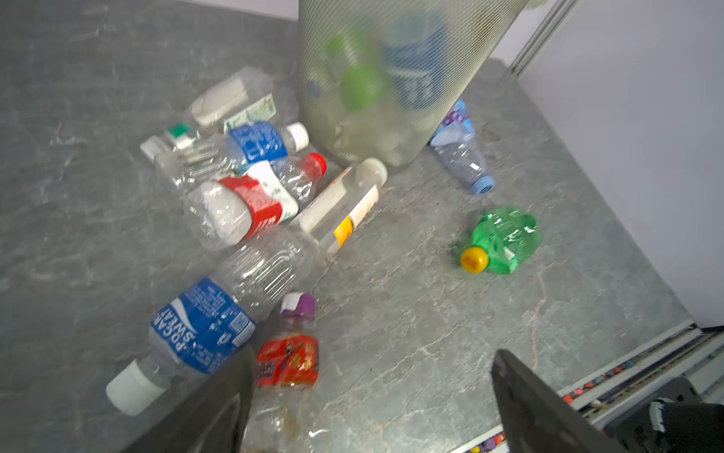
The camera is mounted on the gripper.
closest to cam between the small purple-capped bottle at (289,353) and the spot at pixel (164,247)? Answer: small purple-capped bottle at (289,353)
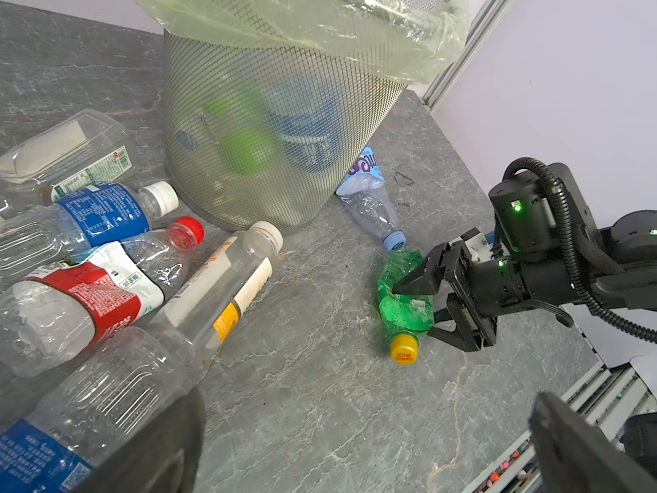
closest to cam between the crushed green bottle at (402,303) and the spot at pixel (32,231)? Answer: spot at pixel (32,231)
